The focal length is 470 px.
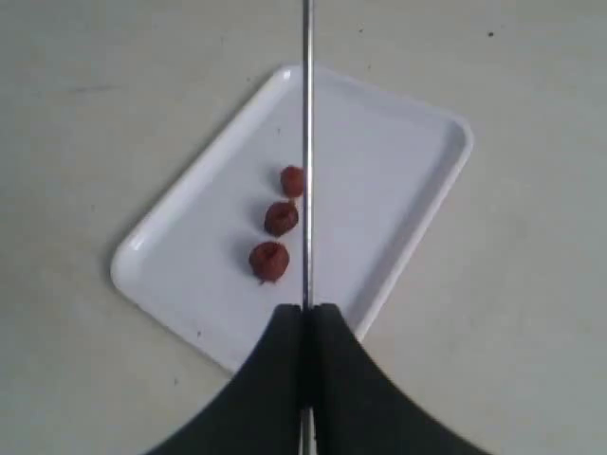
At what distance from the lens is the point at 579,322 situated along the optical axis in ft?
1.00

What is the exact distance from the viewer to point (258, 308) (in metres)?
0.33

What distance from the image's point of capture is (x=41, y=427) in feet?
1.01

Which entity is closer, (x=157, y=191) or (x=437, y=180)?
(x=437, y=180)

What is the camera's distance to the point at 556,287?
0.32 meters

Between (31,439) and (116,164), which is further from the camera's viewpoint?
(116,164)

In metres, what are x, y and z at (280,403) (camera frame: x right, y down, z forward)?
(-0.003, 0.030, 0.074)

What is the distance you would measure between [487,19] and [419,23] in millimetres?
67

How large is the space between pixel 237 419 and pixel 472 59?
1.465 ft

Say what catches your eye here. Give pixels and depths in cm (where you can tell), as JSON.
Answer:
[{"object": "white tray", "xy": [408, 179], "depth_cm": 37.6}, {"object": "thin metal skewer", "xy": [307, 141]}]

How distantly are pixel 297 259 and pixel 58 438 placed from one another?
19.5 cm

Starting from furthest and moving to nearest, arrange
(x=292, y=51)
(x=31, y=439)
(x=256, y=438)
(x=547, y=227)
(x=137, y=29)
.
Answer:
(x=137, y=29), (x=292, y=51), (x=547, y=227), (x=31, y=439), (x=256, y=438)

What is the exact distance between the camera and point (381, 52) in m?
0.46

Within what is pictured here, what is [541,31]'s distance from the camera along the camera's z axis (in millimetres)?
456

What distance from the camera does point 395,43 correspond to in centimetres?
46.5

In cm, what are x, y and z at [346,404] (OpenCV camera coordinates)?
(0.7, 3.1, 7.4)

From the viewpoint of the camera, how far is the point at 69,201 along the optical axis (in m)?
0.41

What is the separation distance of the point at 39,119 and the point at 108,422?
11.95 inches
